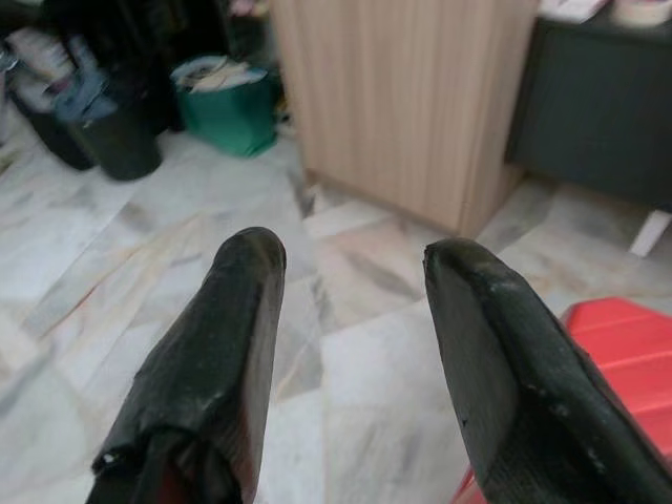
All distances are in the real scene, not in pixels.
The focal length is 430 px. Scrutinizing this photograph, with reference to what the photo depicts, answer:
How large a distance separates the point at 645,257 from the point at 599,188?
312 mm

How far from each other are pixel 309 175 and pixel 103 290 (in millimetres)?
724

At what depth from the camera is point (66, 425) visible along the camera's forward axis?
38.29 inches

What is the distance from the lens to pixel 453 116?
917mm

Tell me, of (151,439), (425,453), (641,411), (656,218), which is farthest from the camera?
(656,218)

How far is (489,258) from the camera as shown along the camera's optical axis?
8.3 centimetres

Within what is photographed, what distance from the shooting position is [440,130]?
37.92 inches

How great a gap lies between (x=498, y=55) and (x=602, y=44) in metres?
0.203

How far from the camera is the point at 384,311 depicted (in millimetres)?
1098

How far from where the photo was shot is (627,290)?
1.072 m

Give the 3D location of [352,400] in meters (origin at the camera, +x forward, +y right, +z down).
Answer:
(0.948, 0.040, 0.344)

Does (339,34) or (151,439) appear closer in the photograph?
(151,439)

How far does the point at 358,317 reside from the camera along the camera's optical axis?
1.093 meters

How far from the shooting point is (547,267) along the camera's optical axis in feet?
3.766

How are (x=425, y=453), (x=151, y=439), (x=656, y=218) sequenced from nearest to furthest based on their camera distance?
(x=151, y=439)
(x=425, y=453)
(x=656, y=218)

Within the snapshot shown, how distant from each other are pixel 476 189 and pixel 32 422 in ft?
3.896

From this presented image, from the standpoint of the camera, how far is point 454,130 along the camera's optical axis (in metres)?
0.941

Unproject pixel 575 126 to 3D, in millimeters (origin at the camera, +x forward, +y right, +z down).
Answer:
(933, 533, -265)

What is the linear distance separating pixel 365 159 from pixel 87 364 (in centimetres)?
90.8

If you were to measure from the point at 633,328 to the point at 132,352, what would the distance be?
1068 mm

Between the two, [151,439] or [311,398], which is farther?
[311,398]

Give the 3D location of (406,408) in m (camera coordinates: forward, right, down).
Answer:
(0.925, 0.158, 0.354)
